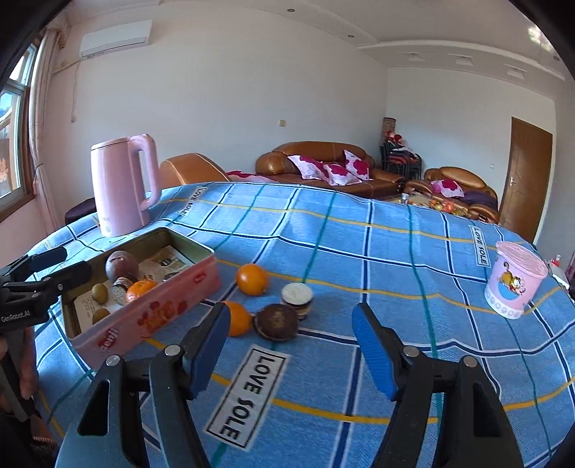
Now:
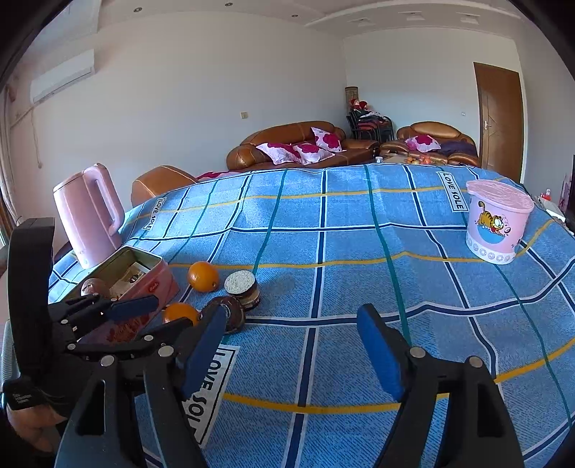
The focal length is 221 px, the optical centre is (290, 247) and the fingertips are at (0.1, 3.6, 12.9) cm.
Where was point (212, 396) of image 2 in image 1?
[261, 400]
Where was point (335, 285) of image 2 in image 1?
[379, 312]
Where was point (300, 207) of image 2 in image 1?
[346, 232]
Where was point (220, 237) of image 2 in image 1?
[266, 242]
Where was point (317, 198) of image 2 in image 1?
[362, 227]
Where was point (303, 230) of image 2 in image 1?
[348, 255]
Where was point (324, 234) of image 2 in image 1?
[367, 263]
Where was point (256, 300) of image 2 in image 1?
[307, 313]
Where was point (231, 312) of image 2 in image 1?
[286, 320]
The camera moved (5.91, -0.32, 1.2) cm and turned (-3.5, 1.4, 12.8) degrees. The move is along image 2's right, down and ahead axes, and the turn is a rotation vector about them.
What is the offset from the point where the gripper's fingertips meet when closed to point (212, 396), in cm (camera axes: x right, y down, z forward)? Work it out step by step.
Same point in image 1: (261, 400)
Lens distortion: too large to triangulate
Estimated depth: about 13.4 cm
Right of the camera: about -5.9 cm
Down from the camera: about 11.4 cm
From the fingertips = (right, down, depth) - fingertips = (-5.9, 11.4, 13.4) - (0.1, 3.6, 12.9) = (-6.0, 7.8, 0.5) cm
Between the fingers? no
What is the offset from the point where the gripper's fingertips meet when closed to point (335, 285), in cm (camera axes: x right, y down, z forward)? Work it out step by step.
Same point in image 1: (379, 312)
Lens distortion: too large to triangulate
Estimated depth: about 21.5 cm
Right of the camera: about 4.5 cm
Down from the camera: about 3.8 cm
From the fingertips = (right, down, depth) - fingertips = (4.5, 3.8, 21.5) - (0.1, 3.6, 12.9) = (4.4, 0.2, 8.6) cm
Between the fingers? no
